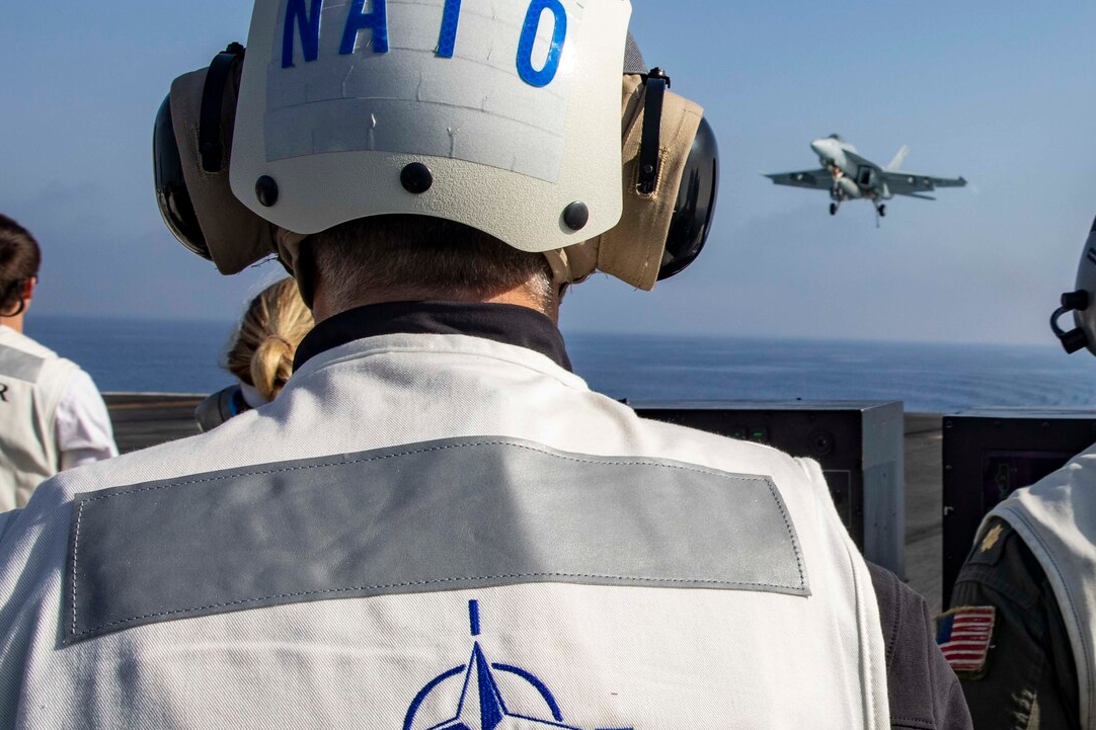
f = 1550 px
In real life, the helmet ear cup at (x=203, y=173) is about 10.8 cm long.
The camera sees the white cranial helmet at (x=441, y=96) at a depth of 74.0 cm.
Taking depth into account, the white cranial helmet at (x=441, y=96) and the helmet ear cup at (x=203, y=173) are 16.7 cm apart.
